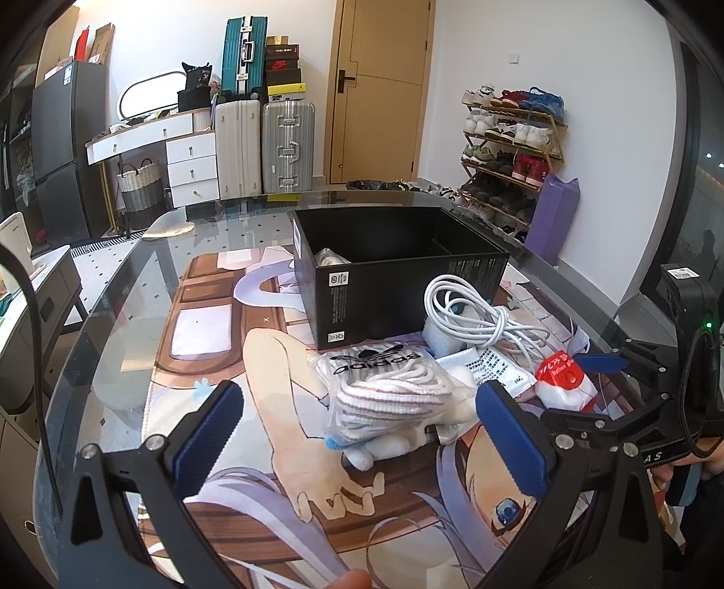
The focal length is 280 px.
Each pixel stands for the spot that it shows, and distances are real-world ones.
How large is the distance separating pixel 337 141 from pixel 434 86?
105.1cm

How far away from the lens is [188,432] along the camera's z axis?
6.6cm

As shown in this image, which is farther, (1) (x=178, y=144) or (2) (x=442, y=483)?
(1) (x=178, y=144)

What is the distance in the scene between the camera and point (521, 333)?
0.17m

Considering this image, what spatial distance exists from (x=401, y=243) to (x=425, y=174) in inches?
95.28

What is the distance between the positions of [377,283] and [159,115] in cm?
186.9

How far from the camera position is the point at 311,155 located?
1622 mm

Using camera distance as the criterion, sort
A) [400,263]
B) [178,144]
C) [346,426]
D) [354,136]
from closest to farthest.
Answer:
[346,426], [400,263], [178,144], [354,136]

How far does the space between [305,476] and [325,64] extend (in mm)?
2541

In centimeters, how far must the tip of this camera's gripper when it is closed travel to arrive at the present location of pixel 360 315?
6.8

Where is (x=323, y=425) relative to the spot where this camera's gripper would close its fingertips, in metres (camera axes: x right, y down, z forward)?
(-0.022, 0.040, 0.025)

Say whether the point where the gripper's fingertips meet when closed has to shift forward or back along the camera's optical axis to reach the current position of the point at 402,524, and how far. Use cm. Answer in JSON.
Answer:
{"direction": "back", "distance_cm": 2.3}

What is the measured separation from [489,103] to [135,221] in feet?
7.77

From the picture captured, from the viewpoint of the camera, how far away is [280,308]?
0.785ft

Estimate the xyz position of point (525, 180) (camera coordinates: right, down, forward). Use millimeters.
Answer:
(877, -642, 1189)

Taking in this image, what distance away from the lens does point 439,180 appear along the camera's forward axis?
7.238 feet

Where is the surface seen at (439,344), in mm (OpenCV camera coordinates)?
(58, 31, 196)

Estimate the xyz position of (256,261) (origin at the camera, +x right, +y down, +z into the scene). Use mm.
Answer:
(-119, -46, 303)

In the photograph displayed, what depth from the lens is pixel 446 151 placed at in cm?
201.8

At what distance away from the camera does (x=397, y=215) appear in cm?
27.5

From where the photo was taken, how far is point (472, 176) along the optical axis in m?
1.68

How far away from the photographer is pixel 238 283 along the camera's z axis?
264mm

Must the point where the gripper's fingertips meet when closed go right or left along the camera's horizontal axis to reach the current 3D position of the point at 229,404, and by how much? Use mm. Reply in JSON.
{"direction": "left", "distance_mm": 49}

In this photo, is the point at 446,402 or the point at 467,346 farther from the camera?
the point at 467,346

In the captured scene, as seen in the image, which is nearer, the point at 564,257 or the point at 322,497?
the point at 322,497

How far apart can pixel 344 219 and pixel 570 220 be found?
1484mm

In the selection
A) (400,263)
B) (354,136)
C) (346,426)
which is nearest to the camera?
(346,426)
